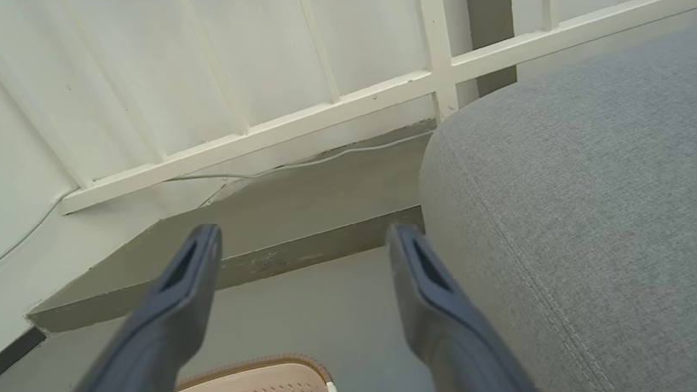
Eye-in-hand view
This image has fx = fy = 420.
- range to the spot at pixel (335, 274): 81.0 centimeters.
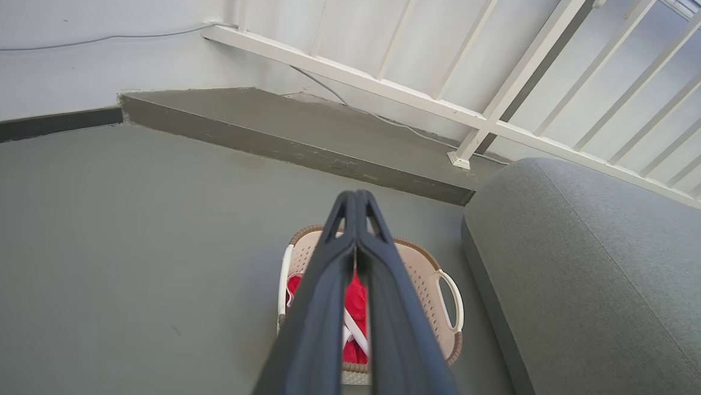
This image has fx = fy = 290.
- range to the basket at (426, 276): 56.2 centimeters.
